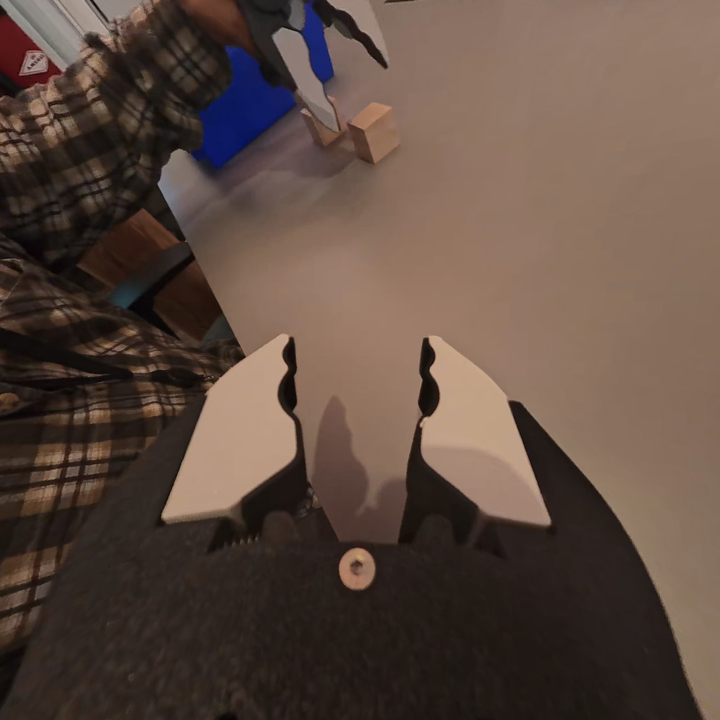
Of point (10, 368) and the plaid sleeve near (117, 117), the more remote from the camera is the plaid sleeve near (117, 117).
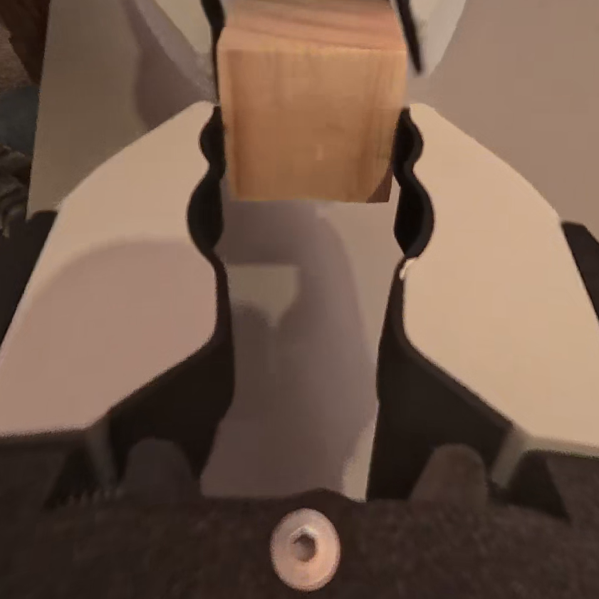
Of point (151, 48) and point (371, 460), the more remote from the camera is point (151, 48).
